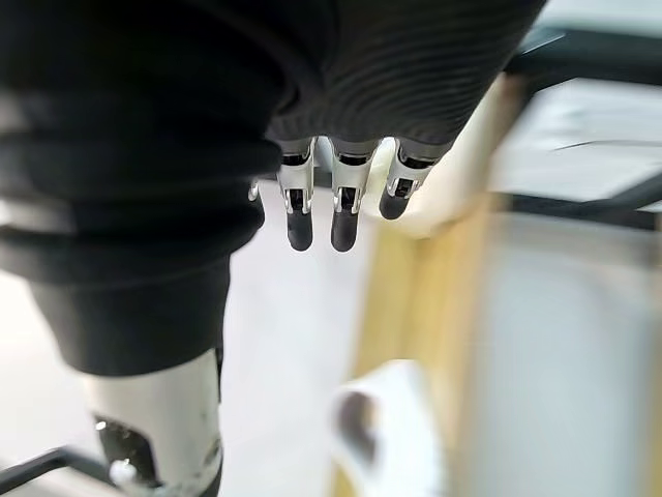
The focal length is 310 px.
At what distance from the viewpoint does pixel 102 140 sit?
0.121ft

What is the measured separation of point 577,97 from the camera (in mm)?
181

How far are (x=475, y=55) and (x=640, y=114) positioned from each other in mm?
217

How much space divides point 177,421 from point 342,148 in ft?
0.28

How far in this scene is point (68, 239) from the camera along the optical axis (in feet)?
0.14

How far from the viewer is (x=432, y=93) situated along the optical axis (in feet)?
0.20

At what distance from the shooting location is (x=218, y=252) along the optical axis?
5.3 centimetres

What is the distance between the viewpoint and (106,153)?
0.04 m

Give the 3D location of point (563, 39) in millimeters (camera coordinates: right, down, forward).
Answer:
(129, -118, 166)

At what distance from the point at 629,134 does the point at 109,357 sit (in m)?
0.30

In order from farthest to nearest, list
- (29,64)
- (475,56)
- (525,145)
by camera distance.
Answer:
(525,145) → (475,56) → (29,64)

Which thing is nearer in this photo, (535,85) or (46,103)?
(46,103)

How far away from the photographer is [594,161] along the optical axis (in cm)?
25.7

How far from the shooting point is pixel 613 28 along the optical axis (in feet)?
0.51

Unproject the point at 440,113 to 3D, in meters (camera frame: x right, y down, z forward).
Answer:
(0.025, -0.032, 0.068)

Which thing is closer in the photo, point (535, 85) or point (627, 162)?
point (535, 85)

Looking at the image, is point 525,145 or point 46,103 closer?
point 46,103

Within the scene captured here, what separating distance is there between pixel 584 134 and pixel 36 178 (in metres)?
0.29

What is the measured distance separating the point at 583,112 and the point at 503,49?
0.654 feet

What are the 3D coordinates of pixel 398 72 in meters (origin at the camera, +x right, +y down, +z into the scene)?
(0.013, -0.033, 0.055)

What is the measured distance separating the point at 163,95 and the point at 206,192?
1.4 cm

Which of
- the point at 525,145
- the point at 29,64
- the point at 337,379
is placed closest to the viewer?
the point at 29,64

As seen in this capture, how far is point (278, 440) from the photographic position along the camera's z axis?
492 millimetres
